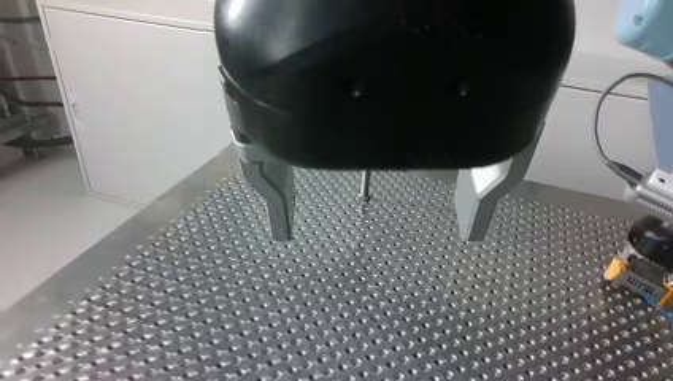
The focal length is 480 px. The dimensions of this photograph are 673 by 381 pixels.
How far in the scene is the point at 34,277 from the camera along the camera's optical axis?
1494 mm

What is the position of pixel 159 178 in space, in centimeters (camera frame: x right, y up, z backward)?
(-64.1, 9.5, -169.8)

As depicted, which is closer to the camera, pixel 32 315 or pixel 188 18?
pixel 32 315

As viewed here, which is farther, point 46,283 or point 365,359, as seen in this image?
point 46,283

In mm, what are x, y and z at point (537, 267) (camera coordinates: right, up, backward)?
(232, -73, -574)

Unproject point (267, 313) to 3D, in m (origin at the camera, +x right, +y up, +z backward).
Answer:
(-0.075, -0.108, -0.485)

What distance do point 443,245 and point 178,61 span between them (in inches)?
44.17

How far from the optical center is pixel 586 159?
1.145m

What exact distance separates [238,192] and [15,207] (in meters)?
1.550

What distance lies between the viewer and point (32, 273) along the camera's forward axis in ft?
4.945

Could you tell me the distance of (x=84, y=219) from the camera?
175.5cm

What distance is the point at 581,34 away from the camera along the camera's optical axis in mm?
1225

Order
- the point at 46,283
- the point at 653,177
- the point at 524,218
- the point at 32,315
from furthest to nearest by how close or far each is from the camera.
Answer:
the point at 524,218 > the point at 46,283 > the point at 32,315 > the point at 653,177

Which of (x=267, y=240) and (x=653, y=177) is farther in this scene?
(x=267, y=240)

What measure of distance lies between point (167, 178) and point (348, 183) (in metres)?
1.151

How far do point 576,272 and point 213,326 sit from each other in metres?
0.416

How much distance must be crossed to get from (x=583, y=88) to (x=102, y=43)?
1.351m

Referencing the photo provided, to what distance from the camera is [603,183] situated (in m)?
1.157

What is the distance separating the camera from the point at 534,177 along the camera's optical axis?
1211 millimetres

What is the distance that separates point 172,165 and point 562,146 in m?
1.210

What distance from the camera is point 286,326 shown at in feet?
1.549

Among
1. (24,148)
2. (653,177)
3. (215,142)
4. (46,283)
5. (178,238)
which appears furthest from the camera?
(24,148)

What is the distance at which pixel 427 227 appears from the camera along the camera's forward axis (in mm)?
630
